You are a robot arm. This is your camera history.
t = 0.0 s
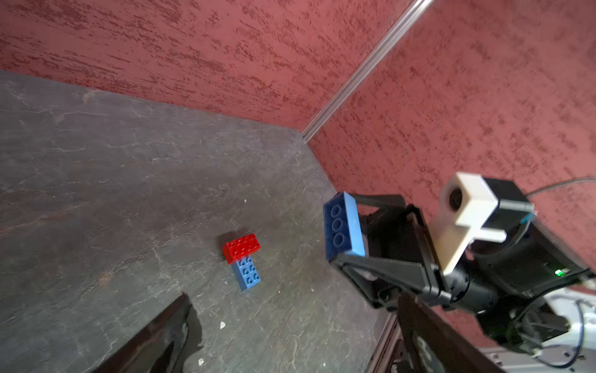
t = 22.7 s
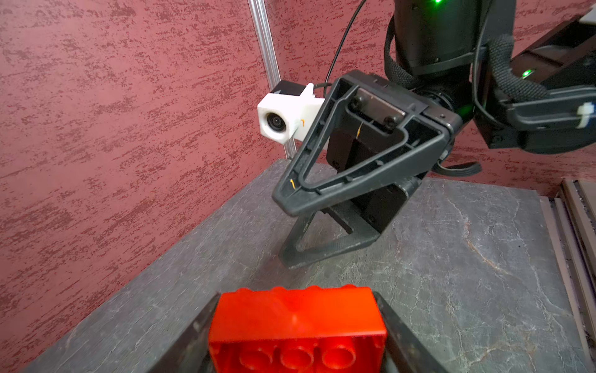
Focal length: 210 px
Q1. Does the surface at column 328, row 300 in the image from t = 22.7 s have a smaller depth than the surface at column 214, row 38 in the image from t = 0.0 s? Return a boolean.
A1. True

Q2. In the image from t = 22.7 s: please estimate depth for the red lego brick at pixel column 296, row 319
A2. 0.075 meters.

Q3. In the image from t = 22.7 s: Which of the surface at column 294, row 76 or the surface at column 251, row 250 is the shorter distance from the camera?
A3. The surface at column 251, row 250.

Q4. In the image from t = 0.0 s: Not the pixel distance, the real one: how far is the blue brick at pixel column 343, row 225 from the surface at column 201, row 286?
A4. 0.262 meters.

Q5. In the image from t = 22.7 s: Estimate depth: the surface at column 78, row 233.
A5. 0.402 meters.

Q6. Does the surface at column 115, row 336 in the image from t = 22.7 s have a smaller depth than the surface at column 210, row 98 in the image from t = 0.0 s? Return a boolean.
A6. True

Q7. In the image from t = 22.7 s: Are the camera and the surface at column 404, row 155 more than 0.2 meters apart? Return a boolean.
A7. False

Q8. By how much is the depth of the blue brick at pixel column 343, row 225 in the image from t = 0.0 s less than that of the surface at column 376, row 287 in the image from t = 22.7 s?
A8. 0.143 meters.

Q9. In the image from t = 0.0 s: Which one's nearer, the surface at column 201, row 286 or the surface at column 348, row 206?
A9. The surface at column 348, row 206.

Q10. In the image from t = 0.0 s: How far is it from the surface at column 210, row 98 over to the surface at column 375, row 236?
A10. 0.530 meters.

